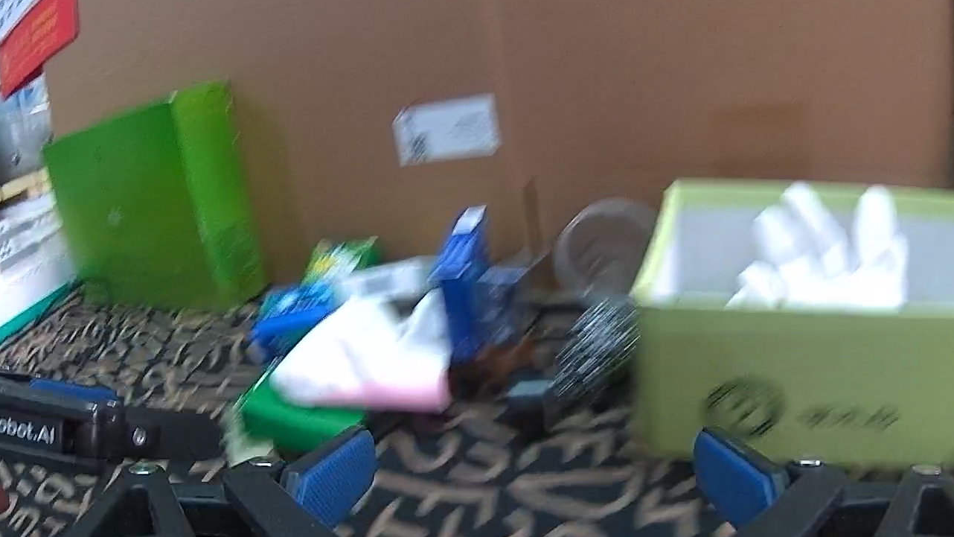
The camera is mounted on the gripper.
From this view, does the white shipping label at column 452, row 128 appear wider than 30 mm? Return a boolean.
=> True
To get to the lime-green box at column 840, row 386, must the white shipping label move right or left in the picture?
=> Right.
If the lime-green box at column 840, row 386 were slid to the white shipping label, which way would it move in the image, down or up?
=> Up.
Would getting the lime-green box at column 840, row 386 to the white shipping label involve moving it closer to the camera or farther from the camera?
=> Farther.
